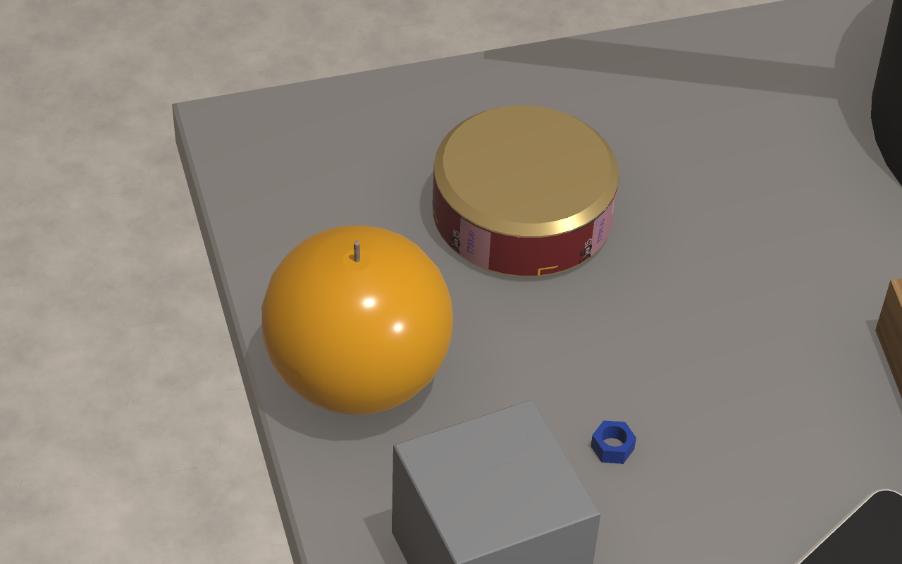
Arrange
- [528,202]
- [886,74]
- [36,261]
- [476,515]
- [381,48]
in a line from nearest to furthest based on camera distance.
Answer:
[476,515] < [528,202] < [886,74] < [36,261] < [381,48]

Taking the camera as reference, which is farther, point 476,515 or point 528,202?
point 528,202

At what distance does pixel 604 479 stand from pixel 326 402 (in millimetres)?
121

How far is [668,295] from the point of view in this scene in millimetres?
881

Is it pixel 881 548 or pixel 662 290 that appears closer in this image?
pixel 881 548

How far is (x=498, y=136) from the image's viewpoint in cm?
89.7

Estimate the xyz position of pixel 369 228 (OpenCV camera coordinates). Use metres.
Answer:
(-0.034, -0.023, 0.809)

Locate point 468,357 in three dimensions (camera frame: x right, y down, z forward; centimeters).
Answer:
(0.8, 3.3, 85.3)

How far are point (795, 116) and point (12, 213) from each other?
1389mm

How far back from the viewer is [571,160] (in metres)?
0.89

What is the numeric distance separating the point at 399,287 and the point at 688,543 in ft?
0.52

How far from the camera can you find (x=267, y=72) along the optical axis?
7.728ft

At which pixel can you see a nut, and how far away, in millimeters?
(616,433), 822 millimeters

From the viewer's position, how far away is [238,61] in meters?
2.37

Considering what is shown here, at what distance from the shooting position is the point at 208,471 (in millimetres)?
1954

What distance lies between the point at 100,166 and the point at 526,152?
1420mm

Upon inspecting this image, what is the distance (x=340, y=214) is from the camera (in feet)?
2.98

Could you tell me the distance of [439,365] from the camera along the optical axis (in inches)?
31.82
